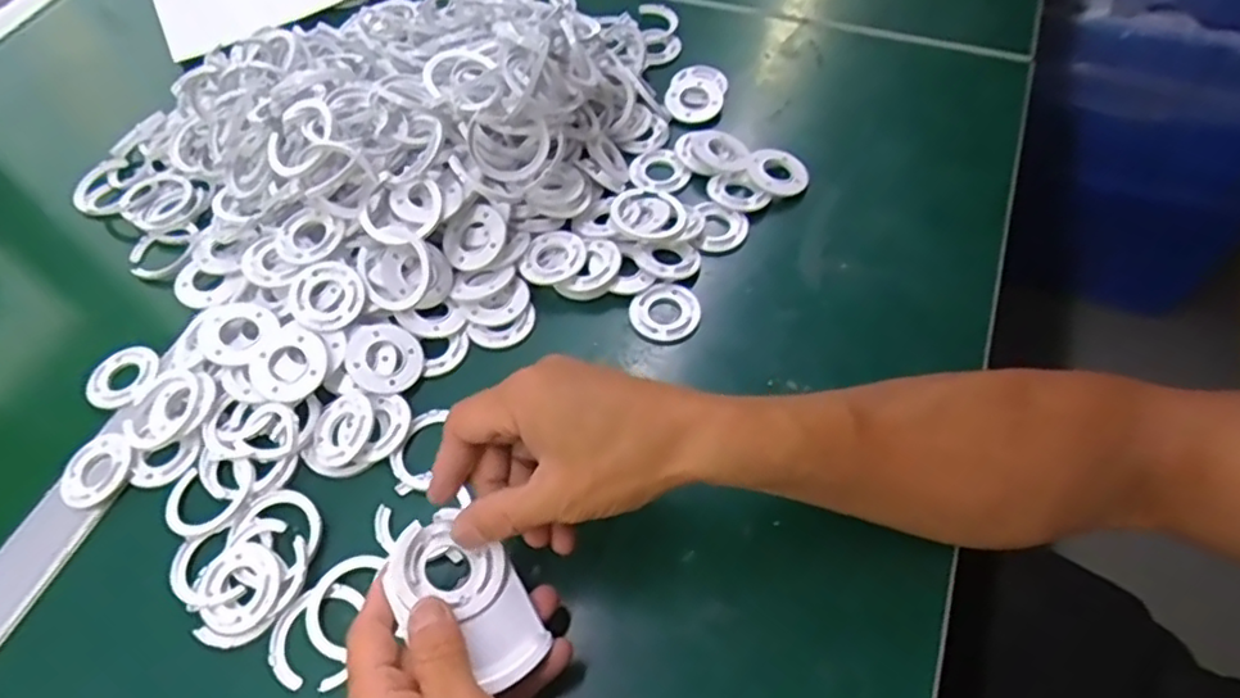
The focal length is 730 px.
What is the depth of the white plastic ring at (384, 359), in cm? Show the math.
Endpoints: (344, 359), (424, 359)
Actual size ≈ 4.9 cm
Size in pixels = 424 - 344 = 80 px
Depth = focal length × actual size / size in pixels = 730 × 4.9 / 80 = 44.7 cm
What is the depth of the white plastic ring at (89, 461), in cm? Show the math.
Endpoints: (64, 502), (128, 443)
Actual size ≈ 5.1 cm
Size in pixels = √((128 - 64)² + (502 - 443)²) = 87 px
Depth = focal length × actual size / size in pixels = 730 × 5.1 / 87 = 42.8 cm
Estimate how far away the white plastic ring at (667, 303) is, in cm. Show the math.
Endpoints: (628, 313), (701, 313)
Actual size ≈ 4.7 cm
Size in pixels = 701 - 628 = 73 px
Depth = focal length × actual size / size in pixels = 730 × 4.7 / 73 = 47.0 cm
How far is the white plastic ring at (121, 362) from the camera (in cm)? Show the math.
Endpoints: (150, 348), (92, 406)
Actual size ≈ 5.2 cm
Size in pixels = √((150 - 92)² + (406 - 348)²) = 82 px
Depth = focal length × actual size / size in pixels = 730 × 5.2 / 82 = 46.3 cm
